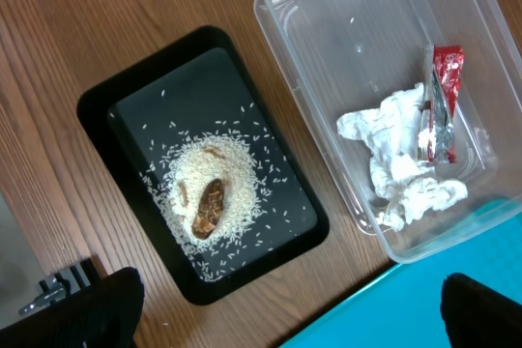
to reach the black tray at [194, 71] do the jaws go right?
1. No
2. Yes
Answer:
1.
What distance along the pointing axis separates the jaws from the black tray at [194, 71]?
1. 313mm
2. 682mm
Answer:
1.
